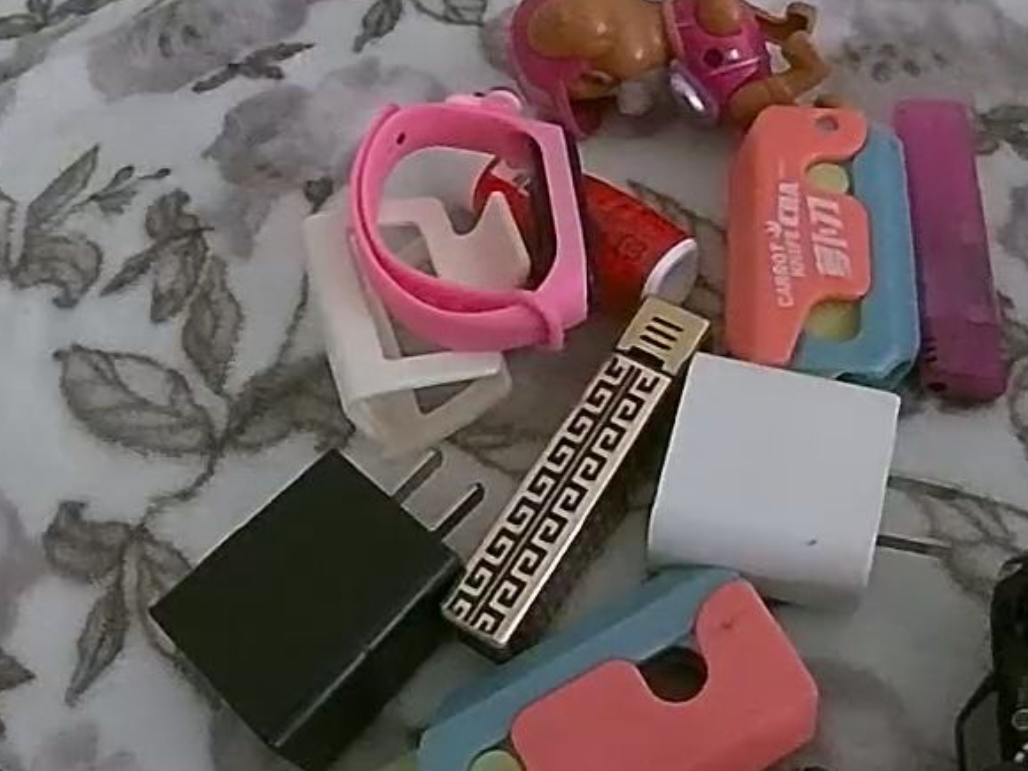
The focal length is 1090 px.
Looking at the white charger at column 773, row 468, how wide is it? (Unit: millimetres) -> 42 mm
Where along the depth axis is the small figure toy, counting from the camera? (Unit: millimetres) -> 241 mm
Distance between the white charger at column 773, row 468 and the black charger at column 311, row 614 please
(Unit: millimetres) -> 90 mm
